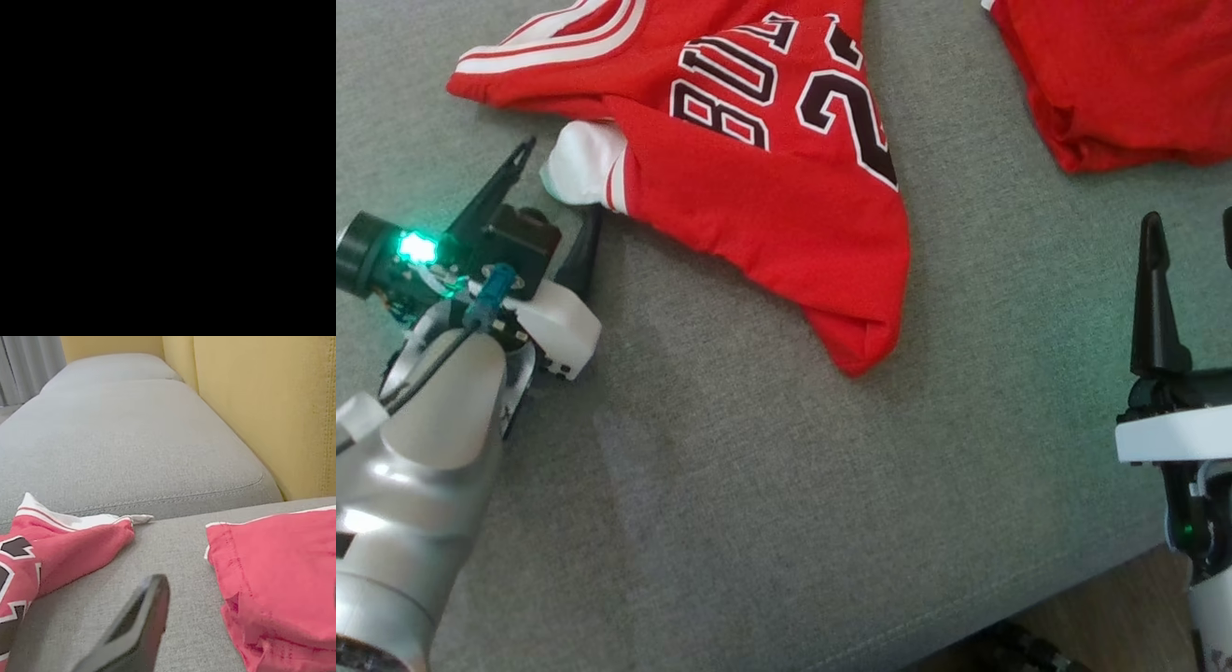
[INFO] distance from camera to the spot at pixel (302,380): 558 millimetres
[INFO] d(the spot at pixel (246,473), the spot at pixel (14,350)): 3248 millimetres
[INFO] the spot at pixel (192,507) → the spot at pixel (26,383) length: 3259 millimetres
[INFO] farther of the spot at pixel (246,473) and the spot at pixel (321,429): The spot at pixel (246,473)
[INFO] nearer of the spot at pixel (192,507) and the spot at pixel (14,350): The spot at pixel (192,507)
